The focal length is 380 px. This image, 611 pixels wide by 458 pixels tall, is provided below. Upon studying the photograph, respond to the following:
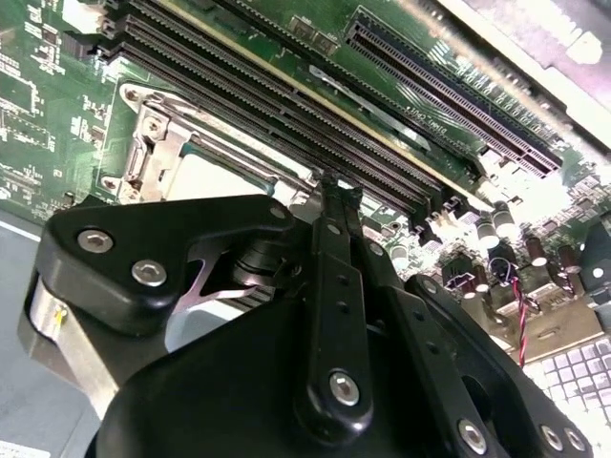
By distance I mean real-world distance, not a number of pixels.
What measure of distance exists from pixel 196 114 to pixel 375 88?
0.227 feet

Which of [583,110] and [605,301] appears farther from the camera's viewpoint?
[605,301]

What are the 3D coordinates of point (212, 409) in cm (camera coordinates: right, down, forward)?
(-1.4, 2.8, 5.7)

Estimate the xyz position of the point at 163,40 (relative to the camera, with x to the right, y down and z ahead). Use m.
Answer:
(-0.048, -0.064, 0.128)

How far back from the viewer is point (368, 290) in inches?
4.16

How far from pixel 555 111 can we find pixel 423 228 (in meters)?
0.10

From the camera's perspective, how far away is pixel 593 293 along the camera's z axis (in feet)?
0.52

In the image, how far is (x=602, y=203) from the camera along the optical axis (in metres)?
0.15

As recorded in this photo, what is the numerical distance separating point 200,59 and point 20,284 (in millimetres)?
159

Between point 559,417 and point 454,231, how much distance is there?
0.266 feet

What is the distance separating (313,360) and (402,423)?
0.85 inches

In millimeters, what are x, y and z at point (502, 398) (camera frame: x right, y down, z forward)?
(45, 39, 85)

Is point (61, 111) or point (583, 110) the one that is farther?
point (61, 111)

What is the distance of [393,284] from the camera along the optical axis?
107 millimetres

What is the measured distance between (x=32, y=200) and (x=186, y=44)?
0.455 feet

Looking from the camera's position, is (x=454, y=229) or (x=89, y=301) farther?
(x=454, y=229)

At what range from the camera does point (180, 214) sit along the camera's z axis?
9.1 centimetres

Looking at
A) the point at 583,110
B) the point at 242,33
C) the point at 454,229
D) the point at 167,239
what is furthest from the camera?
the point at 454,229

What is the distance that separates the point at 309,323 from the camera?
0.245ft

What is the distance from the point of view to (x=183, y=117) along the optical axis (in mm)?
149

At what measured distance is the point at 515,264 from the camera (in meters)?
0.17

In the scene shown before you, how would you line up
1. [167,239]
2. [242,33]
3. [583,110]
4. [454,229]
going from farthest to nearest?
[454,229], [242,33], [167,239], [583,110]

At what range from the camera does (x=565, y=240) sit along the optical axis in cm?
16.9
